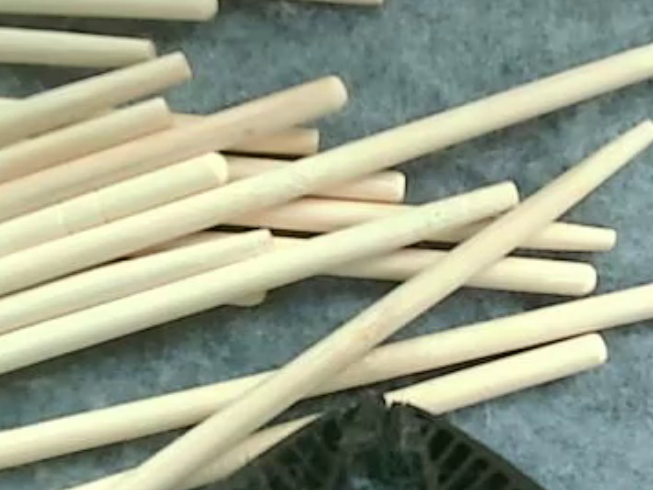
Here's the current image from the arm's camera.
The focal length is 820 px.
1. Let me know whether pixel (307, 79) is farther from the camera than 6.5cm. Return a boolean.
true
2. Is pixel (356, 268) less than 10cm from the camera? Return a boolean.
false
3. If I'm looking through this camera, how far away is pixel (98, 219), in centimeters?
14cm
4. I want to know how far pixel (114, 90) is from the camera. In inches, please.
5in
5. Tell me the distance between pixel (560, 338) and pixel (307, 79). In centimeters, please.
6cm
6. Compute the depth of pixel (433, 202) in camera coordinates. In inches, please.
6in
